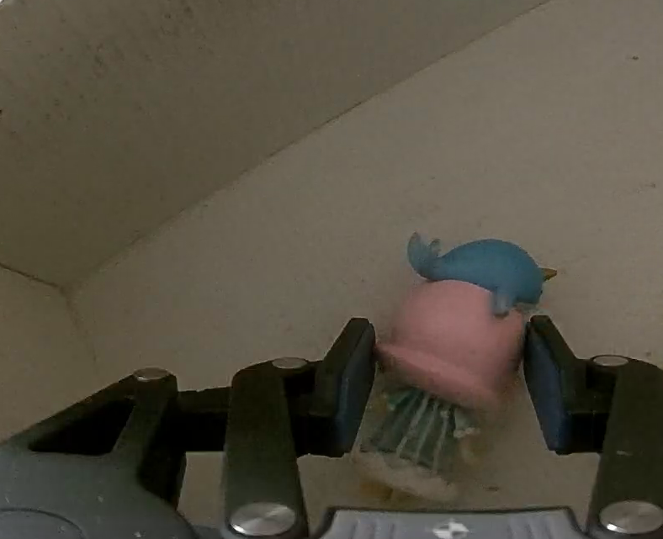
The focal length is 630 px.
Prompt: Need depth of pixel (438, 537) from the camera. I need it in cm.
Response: 6.0 cm

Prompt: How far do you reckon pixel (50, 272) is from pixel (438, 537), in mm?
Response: 149 mm

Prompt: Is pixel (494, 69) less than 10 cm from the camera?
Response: No

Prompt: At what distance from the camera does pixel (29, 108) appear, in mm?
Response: 116 mm

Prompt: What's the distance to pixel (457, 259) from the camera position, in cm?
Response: 15.1 cm

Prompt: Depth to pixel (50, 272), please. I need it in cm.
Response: 17.4 cm

